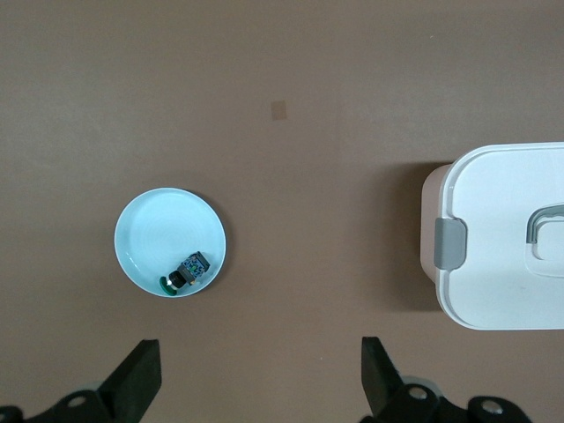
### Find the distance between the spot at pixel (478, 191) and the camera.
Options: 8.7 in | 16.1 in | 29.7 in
16.1 in

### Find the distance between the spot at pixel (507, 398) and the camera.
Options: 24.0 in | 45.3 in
24.0 in

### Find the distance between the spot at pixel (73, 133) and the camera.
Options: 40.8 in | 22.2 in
22.2 in

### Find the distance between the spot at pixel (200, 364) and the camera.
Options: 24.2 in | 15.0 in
24.2 in

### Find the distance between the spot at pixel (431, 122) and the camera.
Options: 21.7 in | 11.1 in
21.7 in

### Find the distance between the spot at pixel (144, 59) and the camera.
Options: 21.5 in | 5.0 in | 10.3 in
21.5 in

